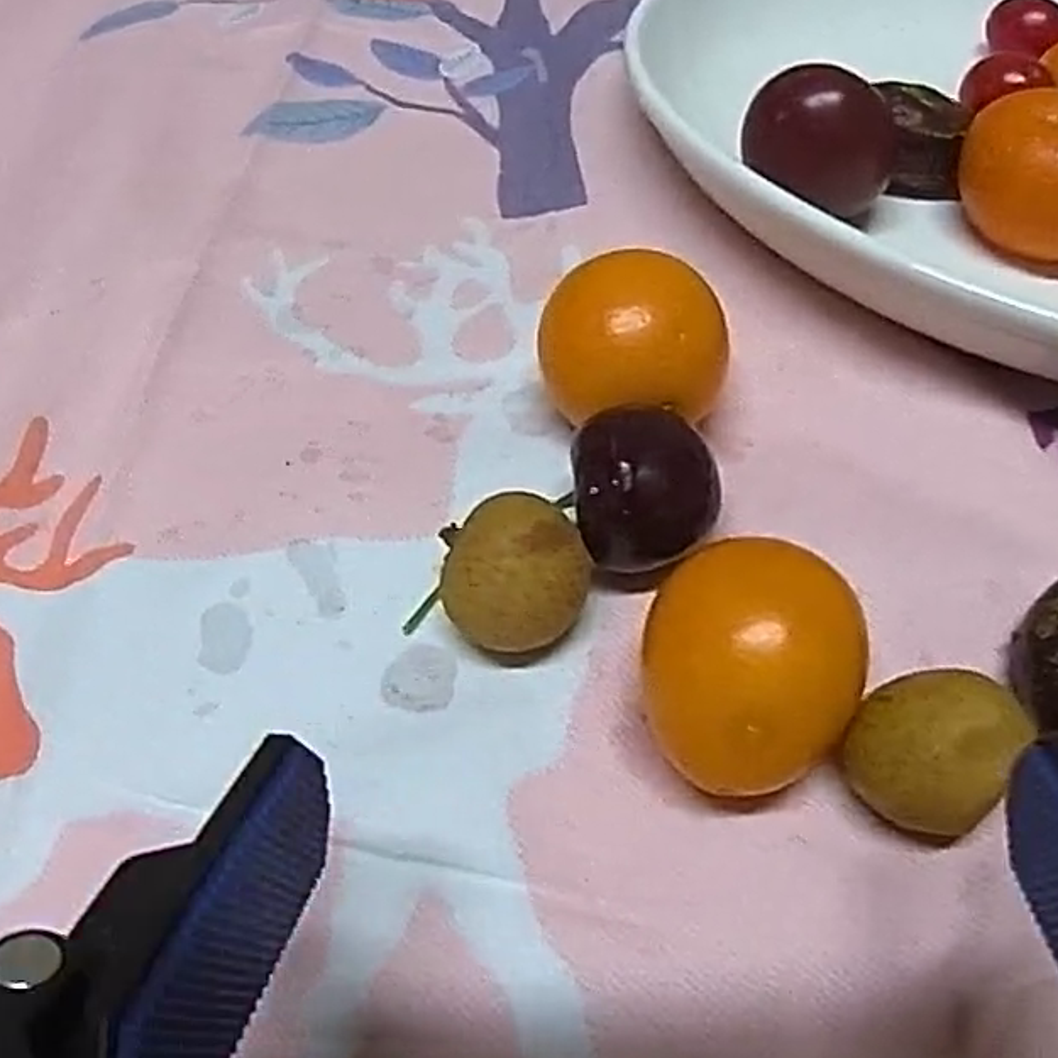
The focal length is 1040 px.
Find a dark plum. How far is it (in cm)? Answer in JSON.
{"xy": [645, 473], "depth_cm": 17.3}
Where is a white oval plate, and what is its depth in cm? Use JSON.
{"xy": [891, 14], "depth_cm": 35.2}
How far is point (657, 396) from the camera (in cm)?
19.3
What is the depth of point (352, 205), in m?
0.26
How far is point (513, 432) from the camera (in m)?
0.21
